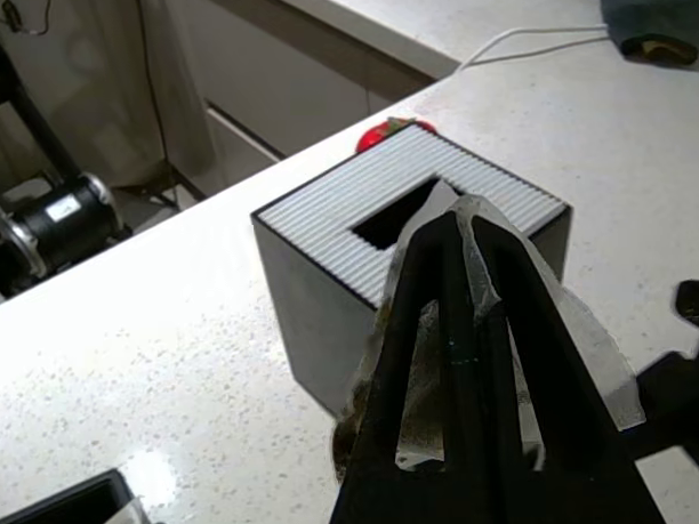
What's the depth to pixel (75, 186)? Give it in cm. 138.4
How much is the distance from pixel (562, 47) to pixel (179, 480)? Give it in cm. 61.2
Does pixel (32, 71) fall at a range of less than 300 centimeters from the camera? yes
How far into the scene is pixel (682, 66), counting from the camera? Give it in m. 0.767
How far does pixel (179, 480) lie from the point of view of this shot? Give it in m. 0.487
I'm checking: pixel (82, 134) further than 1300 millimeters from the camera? yes
